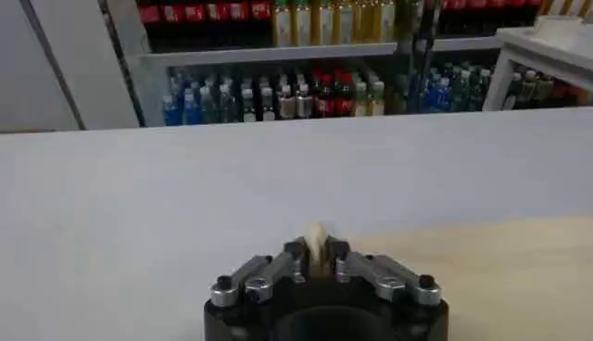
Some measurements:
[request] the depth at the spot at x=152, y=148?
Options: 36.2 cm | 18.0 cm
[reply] 36.2 cm
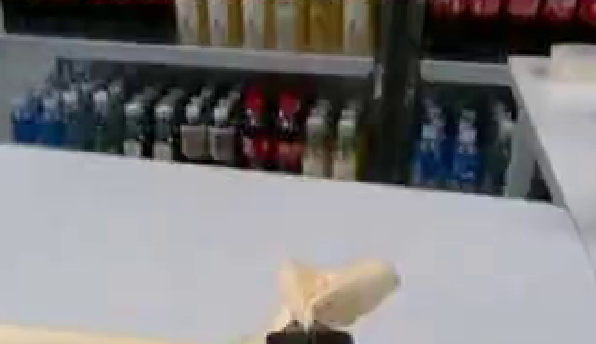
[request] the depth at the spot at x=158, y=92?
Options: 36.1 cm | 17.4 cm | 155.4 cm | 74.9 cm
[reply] 155.4 cm
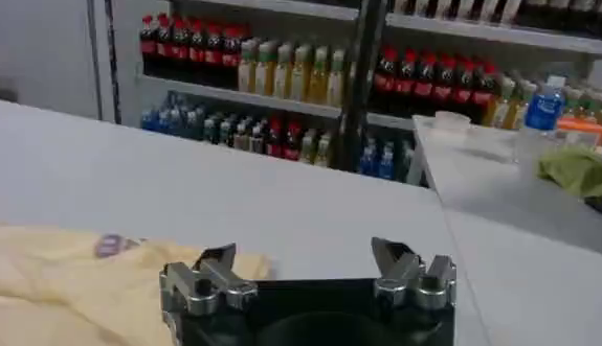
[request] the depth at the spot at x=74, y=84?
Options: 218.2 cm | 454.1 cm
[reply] 218.2 cm
